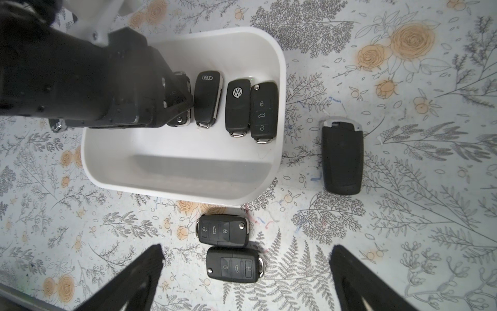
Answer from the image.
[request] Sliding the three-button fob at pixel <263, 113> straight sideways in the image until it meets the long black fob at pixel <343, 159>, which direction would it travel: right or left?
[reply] right
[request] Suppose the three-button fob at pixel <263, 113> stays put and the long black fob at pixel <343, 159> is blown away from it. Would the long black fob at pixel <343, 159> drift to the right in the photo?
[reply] yes
